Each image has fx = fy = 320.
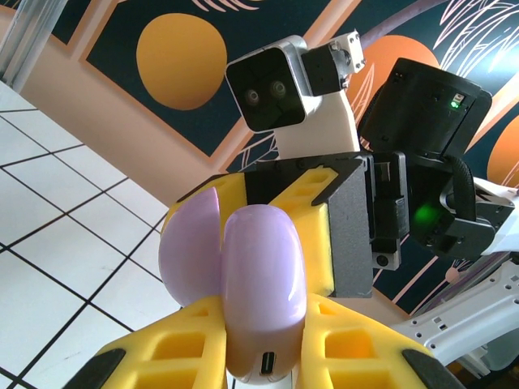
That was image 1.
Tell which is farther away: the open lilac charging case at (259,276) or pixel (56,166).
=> pixel (56,166)
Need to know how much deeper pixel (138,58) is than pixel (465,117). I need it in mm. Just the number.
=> 410
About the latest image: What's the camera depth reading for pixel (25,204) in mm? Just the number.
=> 395
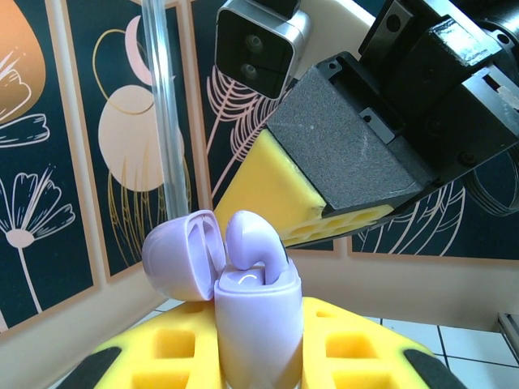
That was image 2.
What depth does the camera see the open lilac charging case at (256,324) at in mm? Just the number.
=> 67
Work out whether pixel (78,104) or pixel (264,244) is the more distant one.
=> pixel (78,104)
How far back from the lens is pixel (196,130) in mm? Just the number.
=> 822
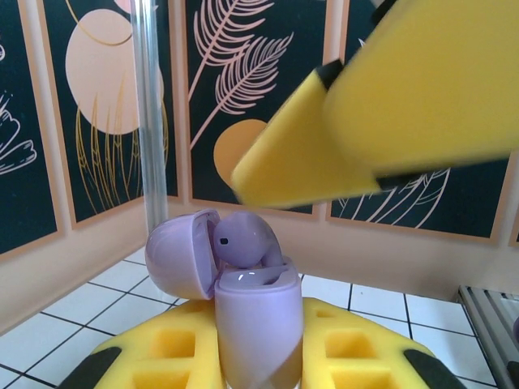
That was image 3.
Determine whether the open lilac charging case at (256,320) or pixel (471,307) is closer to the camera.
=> open lilac charging case at (256,320)
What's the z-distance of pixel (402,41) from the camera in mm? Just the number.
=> 46
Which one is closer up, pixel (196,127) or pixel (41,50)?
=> pixel (41,50)
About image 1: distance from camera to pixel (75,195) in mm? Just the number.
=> 472
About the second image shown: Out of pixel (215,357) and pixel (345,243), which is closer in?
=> pixel (215,357)
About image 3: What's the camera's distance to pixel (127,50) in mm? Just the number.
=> 713
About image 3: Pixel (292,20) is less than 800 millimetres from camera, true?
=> yep
